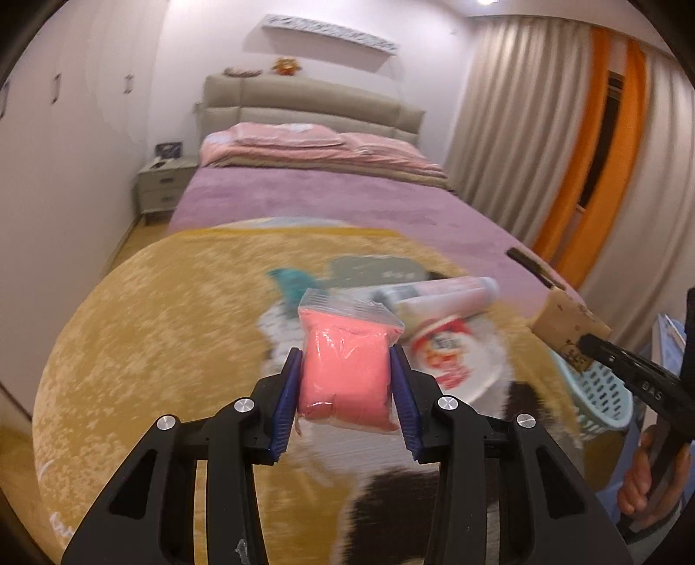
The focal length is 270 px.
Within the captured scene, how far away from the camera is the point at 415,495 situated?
0.139m

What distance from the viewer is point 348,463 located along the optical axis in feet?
0.507

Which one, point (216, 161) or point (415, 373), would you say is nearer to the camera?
point (415, 373)

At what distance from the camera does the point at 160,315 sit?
209mm

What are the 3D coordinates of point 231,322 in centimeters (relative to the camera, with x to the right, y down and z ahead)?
(-10.7, 3.1, 22.8)

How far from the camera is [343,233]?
38.9cm

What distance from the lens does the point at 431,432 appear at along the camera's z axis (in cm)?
6.6

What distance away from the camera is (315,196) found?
1075 millimetres

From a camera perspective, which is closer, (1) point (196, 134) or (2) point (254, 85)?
(2) point (254, 85)

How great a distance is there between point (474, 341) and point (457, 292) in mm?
57

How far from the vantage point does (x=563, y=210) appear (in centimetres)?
138.8

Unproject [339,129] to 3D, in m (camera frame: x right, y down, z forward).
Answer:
(-0.069, -1.248, 1.837)

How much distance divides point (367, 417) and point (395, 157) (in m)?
1.838

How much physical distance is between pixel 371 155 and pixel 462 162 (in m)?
1.282

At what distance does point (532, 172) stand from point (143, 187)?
115.93 inches

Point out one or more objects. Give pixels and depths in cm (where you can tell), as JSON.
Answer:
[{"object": "clear bag", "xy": [345, 370]}, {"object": "yellow rug", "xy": [174, 313], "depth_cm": 21.6}]

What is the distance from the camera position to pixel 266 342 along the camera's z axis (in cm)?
22.1

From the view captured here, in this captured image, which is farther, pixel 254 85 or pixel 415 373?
pixel 254 85
